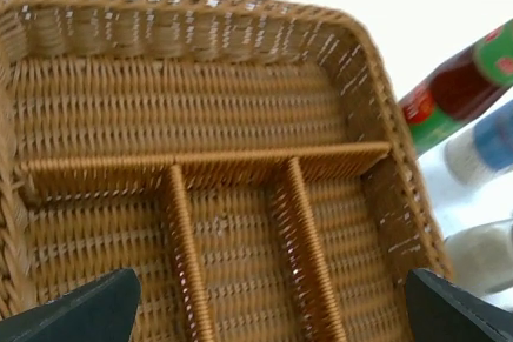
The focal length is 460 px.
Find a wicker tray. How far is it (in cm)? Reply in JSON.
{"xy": [207, 142], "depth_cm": 35.6}
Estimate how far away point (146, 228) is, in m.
0.320
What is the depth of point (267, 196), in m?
0.360
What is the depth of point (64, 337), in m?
0.101
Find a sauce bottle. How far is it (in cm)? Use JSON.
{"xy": [461, 89], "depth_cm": 34.2}
